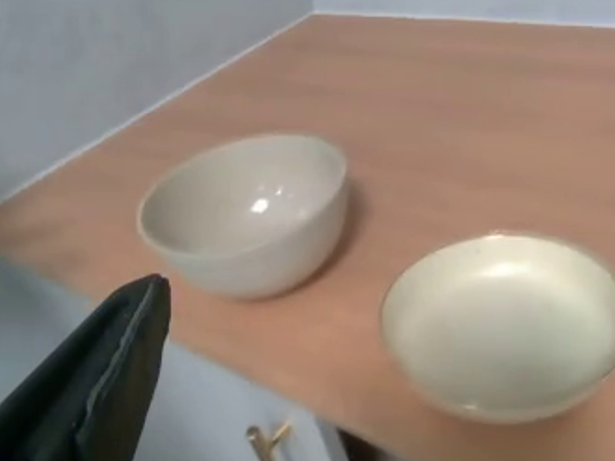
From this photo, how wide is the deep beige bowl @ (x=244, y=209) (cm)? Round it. 14 cm
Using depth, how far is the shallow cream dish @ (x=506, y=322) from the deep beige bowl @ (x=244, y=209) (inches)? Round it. 9 in
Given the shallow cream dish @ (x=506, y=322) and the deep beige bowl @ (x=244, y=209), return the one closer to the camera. the shallow cream dish
